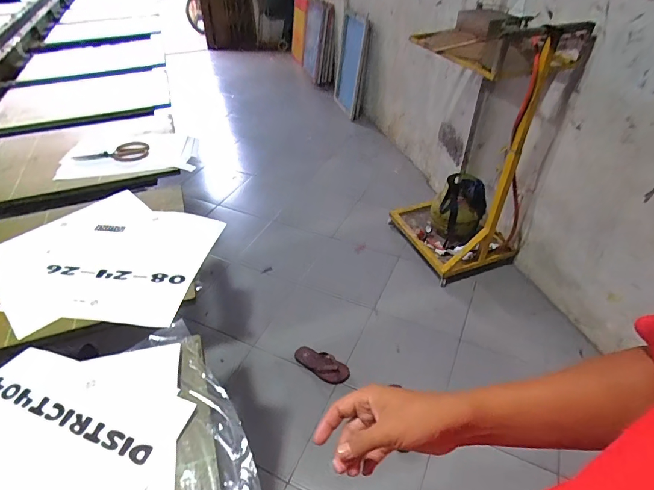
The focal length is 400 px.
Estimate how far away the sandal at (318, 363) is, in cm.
165.7
